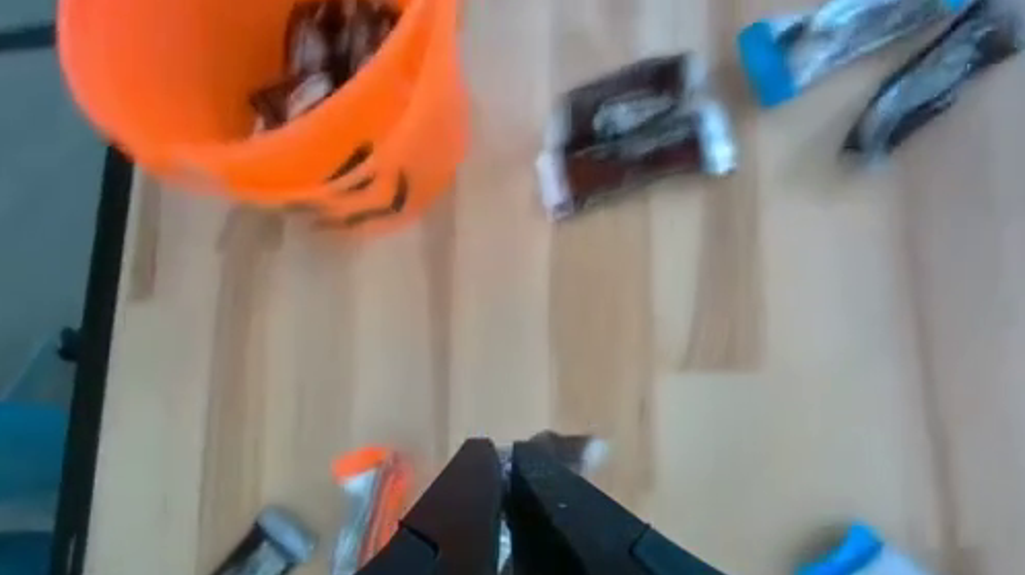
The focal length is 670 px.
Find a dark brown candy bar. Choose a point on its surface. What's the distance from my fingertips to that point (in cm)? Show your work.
Where the fingertips would meet: at (517, 479), depth ≈ 10.9 cm
Dark brown candy bar: at (984, 38), depth ≈ 24.9 cm
Forward = object depth - fingertip depth = 24.9 - 10.9 = 14.0 cm
Right of the fingertips ≈ 19.0 cm
Down from the fingertips ≈ -14.1 cm
Total distance = √(forward² + right² + down²) = √(14.0² + 19.0² + (-14.1)²) = 27.5 cm
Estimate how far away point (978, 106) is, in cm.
26.2
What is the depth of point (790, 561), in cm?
25.0
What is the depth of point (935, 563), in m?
0.237
